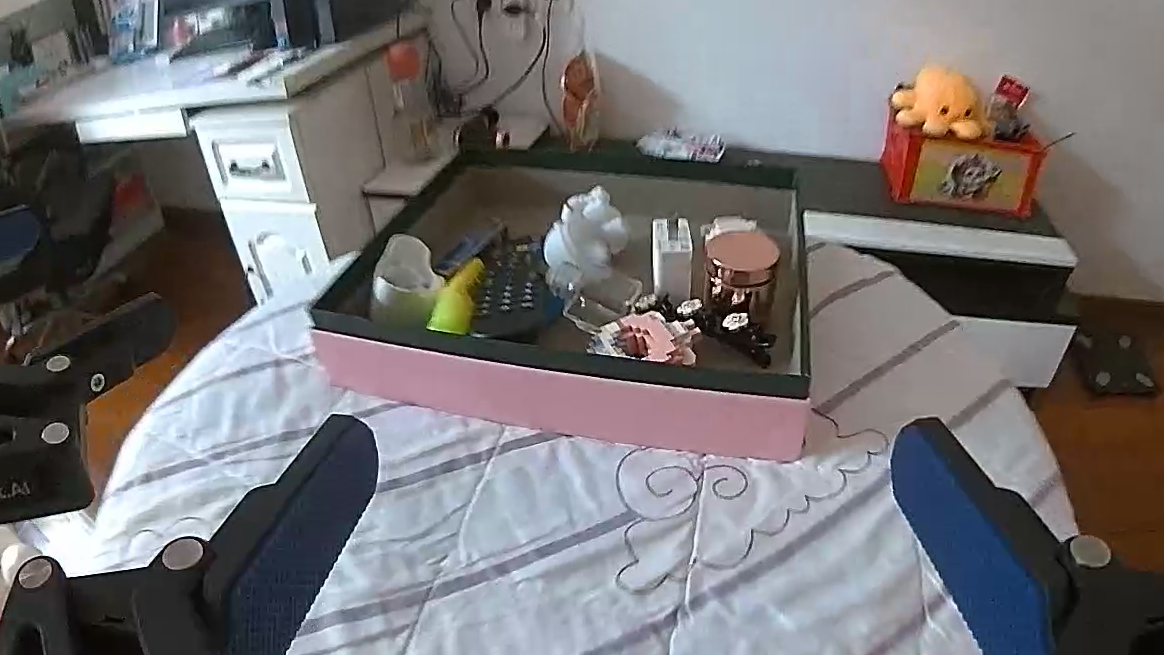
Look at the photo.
Q1. In this image, is the copper-lidded jar at (739, 260) narrower than 20 mm?
A1. no

Q2. what is distance between the box at (722, 404) and the copper-lidded jar at (739, 260)
A2. 104 mm

